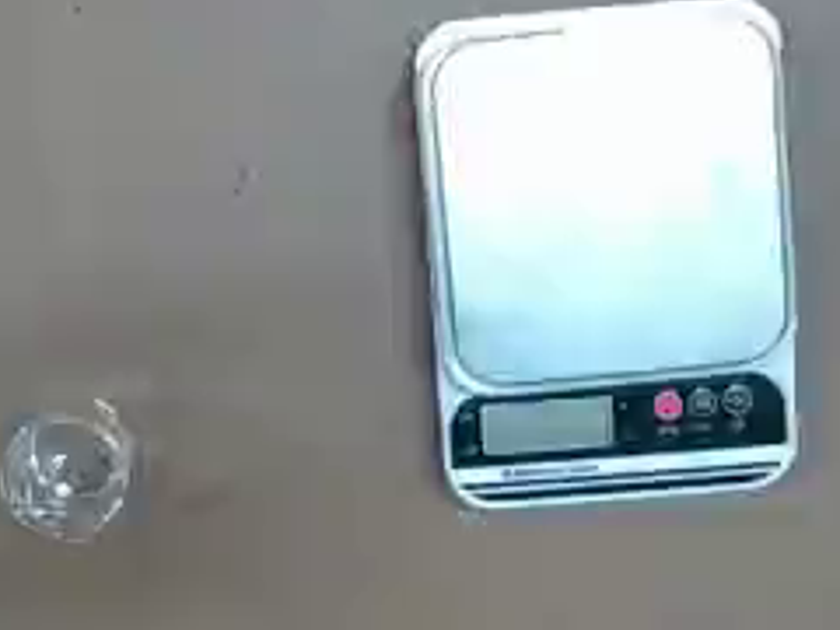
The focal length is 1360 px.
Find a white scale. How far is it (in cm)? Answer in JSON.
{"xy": [607, 197], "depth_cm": 54.1}
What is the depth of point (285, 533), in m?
0.595
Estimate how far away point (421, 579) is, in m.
0.594
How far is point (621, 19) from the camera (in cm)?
53.3
